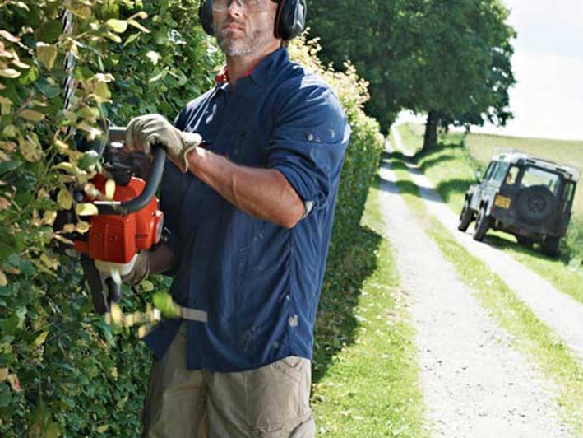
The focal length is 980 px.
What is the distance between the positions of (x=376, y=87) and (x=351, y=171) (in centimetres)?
3295

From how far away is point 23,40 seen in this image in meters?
2.35

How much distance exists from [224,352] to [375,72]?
42.5m

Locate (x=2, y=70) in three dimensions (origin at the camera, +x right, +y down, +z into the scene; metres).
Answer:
(-0.61, -0.31, 2.06)

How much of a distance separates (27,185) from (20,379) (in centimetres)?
76

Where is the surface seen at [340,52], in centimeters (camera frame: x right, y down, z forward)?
(219, -739, 4328)

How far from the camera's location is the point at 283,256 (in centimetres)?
309

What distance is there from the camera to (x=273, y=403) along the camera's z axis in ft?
10.1

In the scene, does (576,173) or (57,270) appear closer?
(57,270)

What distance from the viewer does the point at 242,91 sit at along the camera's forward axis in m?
3.23

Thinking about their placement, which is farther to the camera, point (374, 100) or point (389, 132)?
point (389, 132)

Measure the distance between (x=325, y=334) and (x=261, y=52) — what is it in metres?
7.06

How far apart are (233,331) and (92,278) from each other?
0.50m

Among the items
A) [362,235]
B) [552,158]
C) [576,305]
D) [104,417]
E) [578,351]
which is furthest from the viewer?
[552,158]

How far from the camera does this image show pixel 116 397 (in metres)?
3.89

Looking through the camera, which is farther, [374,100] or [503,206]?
[374,100]

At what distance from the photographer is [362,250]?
16.3 m

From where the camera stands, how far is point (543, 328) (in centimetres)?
1267

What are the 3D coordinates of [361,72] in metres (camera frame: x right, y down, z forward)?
(3.21, -6.70, 44.80)

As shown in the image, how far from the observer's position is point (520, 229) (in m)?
23.1

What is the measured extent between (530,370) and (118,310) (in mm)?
7874

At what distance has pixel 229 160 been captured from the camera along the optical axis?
10.3 feet

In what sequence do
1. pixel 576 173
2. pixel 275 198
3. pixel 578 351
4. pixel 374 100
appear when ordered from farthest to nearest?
1. pixel 374 100
2. pixel 576 173
3. pixel 578 351
4. pixel 275 198
